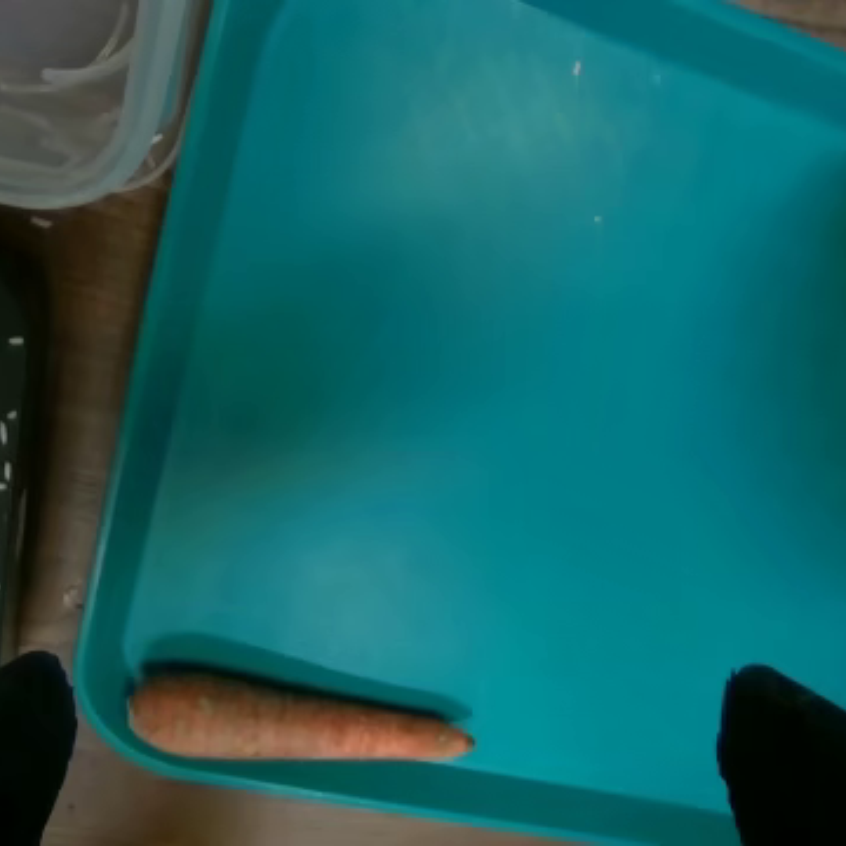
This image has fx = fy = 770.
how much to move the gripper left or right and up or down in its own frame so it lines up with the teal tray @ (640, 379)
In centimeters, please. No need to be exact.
right by 8 / down by 3
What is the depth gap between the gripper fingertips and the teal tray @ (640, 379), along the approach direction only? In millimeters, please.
171
